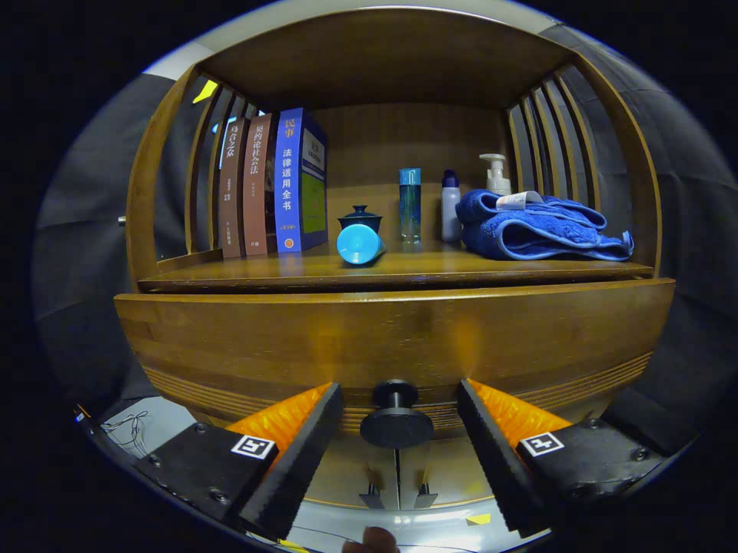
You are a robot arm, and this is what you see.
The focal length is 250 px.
true distance the spot at pixel (455, 127) to the spot at pixel (518, 183): 209 mm.
true distance the spot at pixel (330, 208) to the spot at pixel (436, 139): 292 mm.
true distance the spot at pixel (473, 177) to the spot at pixel (357, 160): 257 mm.
